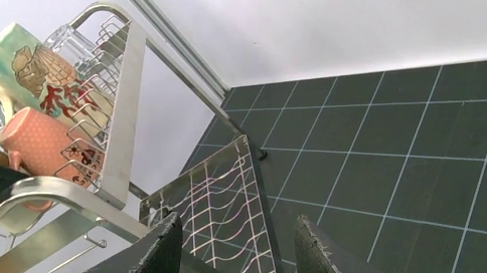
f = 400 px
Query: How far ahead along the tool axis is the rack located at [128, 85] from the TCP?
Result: 29 centimeters
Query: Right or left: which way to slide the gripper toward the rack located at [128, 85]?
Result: left
